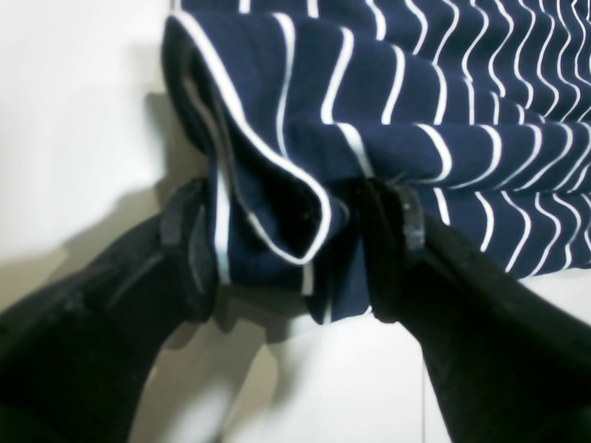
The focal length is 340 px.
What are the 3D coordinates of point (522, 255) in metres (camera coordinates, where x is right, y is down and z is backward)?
(0.121, 0.018, -0.177)

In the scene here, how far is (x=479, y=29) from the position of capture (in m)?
0.164

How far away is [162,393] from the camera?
0.119 m

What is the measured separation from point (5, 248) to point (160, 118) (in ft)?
0.205

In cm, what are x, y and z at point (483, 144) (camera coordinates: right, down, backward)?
(8.3, -3.4, -14.8)

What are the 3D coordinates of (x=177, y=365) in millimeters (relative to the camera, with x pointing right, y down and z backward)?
(-43, 53, -121)

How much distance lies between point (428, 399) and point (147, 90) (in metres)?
0.192

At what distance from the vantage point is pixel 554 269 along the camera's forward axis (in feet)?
0.648

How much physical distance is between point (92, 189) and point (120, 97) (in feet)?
0.107

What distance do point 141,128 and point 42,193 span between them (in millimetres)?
37

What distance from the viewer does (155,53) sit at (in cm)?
11.8

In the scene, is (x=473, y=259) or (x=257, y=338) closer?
(x=473, y=259)

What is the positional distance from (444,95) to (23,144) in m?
0.160

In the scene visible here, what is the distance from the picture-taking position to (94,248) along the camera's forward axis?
0.358ft

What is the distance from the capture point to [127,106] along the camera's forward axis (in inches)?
4.50

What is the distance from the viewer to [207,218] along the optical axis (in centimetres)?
9.7

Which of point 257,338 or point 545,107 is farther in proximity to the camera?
point 545,107

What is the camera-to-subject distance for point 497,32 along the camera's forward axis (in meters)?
0.170

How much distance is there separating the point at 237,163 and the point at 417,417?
158 mm

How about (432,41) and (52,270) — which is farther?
(432,41)

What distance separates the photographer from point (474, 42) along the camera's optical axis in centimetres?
16.6

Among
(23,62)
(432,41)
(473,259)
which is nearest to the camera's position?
(473,259)

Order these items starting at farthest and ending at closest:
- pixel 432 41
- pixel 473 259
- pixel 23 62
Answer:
1. pixel 432 41
2. pixel 23 62
3. pixel 473 259
